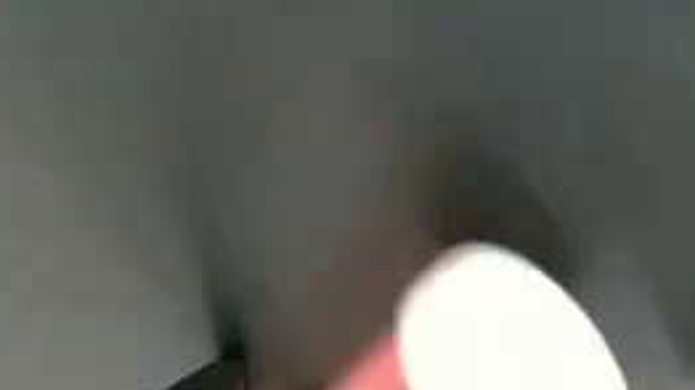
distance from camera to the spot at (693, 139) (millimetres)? 88
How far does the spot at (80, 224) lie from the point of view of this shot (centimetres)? 10.0
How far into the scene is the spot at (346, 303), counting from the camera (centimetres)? 10.6
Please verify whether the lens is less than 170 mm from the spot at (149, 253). Yes.
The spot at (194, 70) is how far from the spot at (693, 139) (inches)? 2.0
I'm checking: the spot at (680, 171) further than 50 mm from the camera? Yes.
